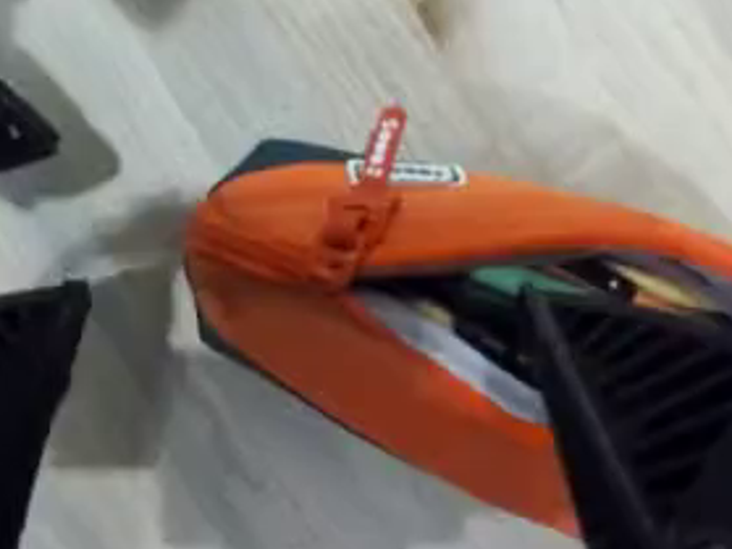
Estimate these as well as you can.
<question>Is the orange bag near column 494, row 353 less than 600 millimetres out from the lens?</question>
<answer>yes</answer>
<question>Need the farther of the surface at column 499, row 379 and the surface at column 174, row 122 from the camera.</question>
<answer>the surface at column 174, row 122</answer>
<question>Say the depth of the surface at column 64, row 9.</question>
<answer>333 millimetres</answer>
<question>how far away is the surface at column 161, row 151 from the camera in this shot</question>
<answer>341 millimetres</answer>
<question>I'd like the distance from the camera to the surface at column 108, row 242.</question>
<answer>341 millimetres</answer>
